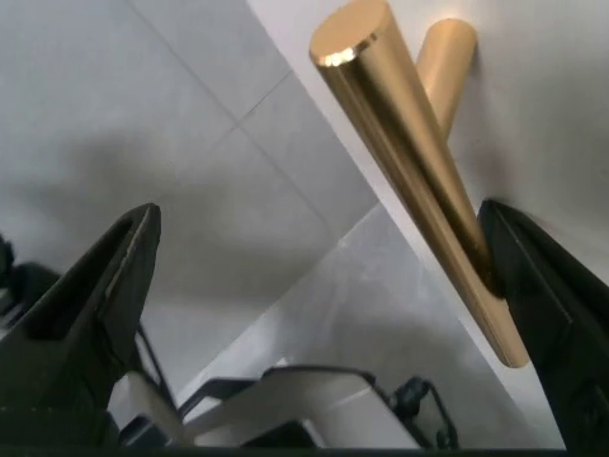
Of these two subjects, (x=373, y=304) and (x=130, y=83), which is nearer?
(x=130, y=83)

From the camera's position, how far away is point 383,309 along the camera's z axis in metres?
0.831

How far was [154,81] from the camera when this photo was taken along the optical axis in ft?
1.846

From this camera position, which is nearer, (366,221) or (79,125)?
(79,125)

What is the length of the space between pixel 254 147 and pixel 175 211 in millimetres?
176

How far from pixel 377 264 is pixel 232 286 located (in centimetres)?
31.0

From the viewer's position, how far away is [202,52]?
1.857 ft

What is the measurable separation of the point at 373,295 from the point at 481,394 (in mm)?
266

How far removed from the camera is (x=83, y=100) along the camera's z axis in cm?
54.2

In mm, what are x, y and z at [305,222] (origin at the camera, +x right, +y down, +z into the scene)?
(2, -12, 856)

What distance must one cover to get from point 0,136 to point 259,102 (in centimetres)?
36.0

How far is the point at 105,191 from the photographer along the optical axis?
0.640 metres

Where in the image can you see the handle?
(393, 151)

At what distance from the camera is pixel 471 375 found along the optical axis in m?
0.691

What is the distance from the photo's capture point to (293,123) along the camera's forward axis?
70.0 cm

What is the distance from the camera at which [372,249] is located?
0.907 metres

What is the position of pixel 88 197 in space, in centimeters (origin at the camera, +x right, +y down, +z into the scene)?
(-33.7, -4.9, 63.5)
